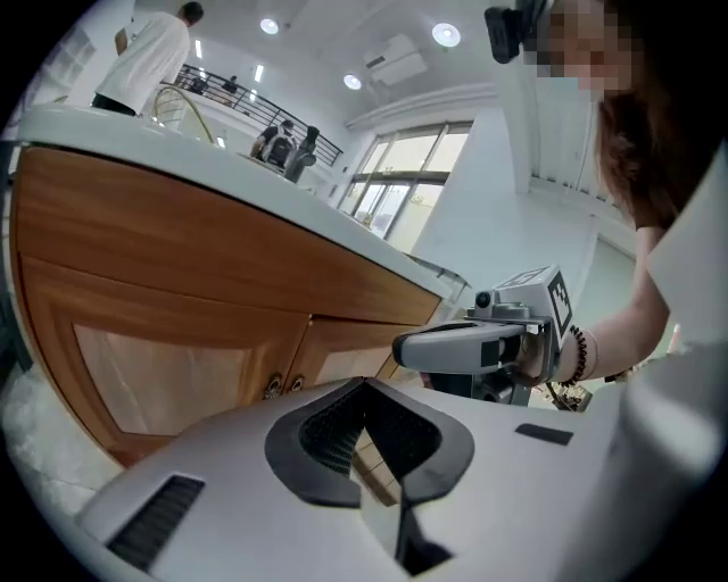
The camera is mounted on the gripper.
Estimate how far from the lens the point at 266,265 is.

About 11.6cm

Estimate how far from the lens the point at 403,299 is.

About 25.3cm

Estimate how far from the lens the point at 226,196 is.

About 8.0cm

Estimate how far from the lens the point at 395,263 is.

About 19.9cm

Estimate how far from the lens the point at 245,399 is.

About 15.7cm

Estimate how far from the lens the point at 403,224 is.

About 332.9cm

